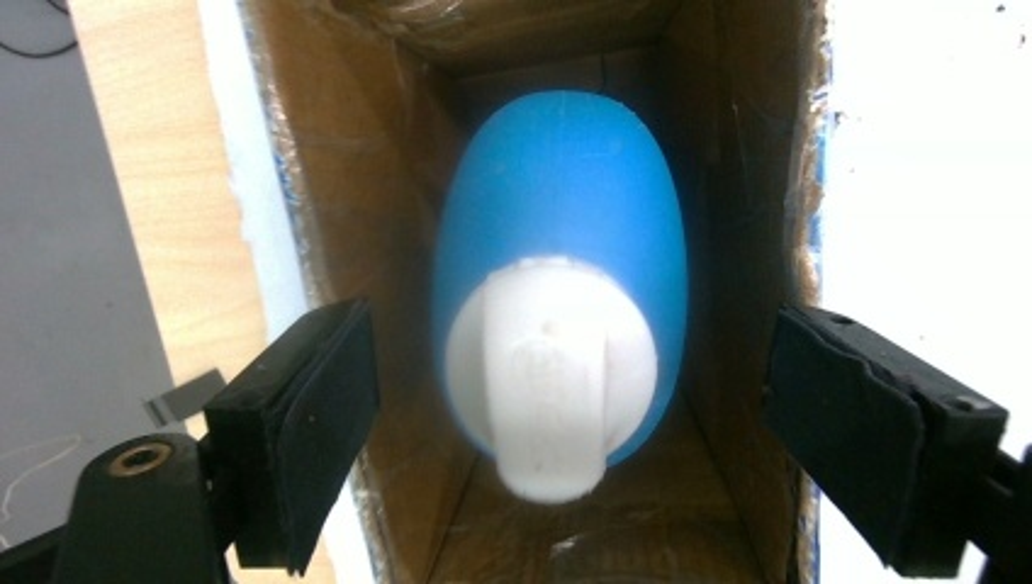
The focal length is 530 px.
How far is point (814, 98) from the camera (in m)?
0.092
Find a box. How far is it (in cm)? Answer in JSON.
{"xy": [385, 74], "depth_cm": 15.6}
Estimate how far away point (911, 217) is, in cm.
24.8
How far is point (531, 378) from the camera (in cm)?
7.3
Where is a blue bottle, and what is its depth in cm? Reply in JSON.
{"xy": [561, 261], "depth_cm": 8.3}
